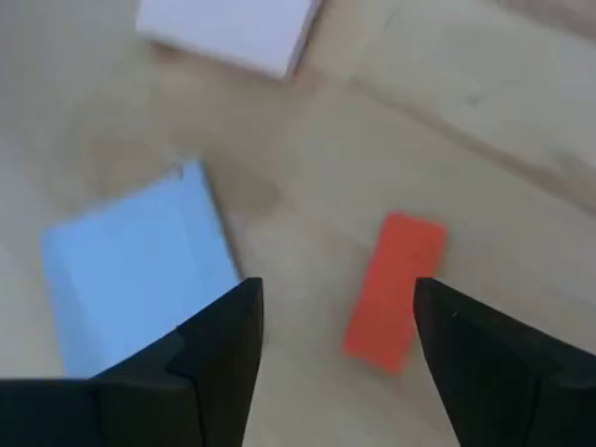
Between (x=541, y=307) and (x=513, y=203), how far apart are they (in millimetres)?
33

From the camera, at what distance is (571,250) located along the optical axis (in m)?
0.118

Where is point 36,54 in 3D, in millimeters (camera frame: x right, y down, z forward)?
(-128, -83, 198)

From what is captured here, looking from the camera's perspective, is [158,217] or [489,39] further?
[158,217]

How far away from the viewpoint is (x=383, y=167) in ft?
0.454

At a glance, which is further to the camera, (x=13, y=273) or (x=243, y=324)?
(x=13, y=273)

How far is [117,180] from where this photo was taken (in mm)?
173

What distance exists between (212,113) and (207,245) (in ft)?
0.175

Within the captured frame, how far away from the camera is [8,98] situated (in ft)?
0.656

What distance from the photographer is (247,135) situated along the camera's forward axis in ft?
0.513

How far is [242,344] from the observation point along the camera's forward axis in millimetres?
83

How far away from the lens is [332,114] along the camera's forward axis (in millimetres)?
147

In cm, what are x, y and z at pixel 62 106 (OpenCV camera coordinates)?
(-11.0, -5.5, 18.8)

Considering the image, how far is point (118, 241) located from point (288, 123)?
0.271 feet

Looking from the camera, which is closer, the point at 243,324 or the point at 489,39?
the point at 243,324

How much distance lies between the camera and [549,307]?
0.117m

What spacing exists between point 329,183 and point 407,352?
0.062m

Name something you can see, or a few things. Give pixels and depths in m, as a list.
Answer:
- orange-red eraser (394,289): 0.126 m
- blue notepad (140,284): 0.157 m
